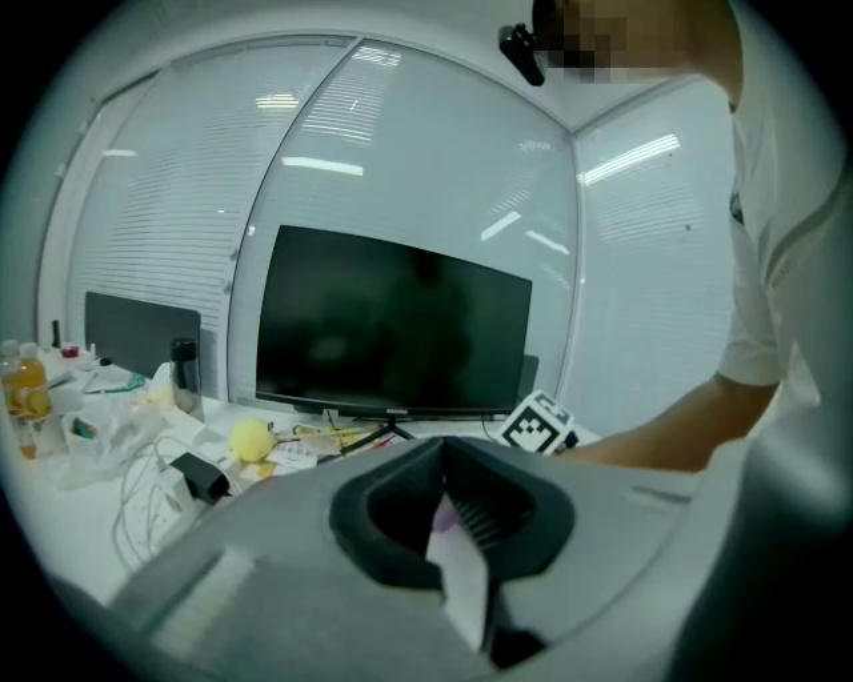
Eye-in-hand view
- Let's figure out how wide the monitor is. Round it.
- 15 inches
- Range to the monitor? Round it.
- 17 inches
